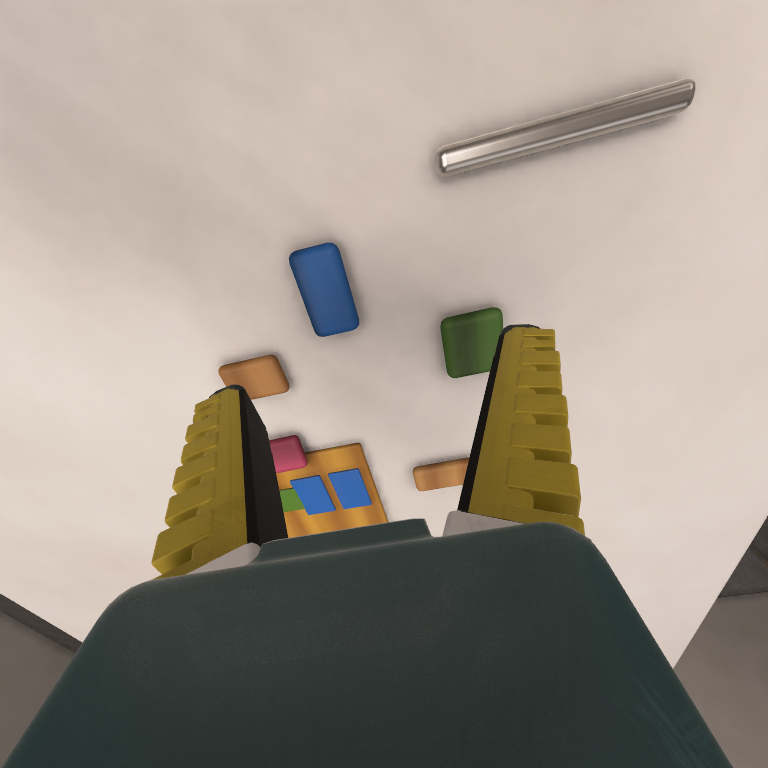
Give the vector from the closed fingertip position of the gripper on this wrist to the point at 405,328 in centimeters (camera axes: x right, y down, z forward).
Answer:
(2.1, -4.3, 10.7)

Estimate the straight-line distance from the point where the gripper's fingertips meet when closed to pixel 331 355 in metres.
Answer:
0.126

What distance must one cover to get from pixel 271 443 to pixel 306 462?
3.7cm

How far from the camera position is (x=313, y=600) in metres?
0.044

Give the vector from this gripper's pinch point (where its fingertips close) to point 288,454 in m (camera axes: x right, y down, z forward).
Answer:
(-0.083, 0.065, 0.155)

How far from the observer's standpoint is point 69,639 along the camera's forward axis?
2098 mm

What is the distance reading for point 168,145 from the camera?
0.187m

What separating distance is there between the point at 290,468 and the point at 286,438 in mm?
30

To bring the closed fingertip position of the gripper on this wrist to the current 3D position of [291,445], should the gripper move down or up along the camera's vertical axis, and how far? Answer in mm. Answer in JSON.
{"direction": "down", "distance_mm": 56}

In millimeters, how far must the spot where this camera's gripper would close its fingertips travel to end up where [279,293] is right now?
133

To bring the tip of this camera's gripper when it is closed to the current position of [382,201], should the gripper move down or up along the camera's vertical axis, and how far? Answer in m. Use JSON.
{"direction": "up", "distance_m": 0.116}

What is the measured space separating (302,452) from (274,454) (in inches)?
1.01

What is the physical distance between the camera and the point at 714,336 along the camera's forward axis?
255mm

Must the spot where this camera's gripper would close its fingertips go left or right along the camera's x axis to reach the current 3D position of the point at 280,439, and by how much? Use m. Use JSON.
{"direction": "left", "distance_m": 0.090}

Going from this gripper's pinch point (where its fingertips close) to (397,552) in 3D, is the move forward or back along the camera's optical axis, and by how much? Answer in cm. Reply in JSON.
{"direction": "back", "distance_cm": 9.3}

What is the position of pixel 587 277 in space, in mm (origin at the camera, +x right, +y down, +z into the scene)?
(146, -76, 229)

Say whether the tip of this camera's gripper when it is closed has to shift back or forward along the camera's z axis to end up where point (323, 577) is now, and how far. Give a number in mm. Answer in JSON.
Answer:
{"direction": "back", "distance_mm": 94}

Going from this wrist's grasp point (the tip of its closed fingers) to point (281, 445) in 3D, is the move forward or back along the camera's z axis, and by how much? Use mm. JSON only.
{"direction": "forward", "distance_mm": 152}

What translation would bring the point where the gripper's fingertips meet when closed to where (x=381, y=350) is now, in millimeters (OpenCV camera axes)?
(3, -27, 116)

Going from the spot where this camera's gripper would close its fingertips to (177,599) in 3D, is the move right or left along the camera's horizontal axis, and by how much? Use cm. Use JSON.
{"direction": "left", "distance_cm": 2.7}
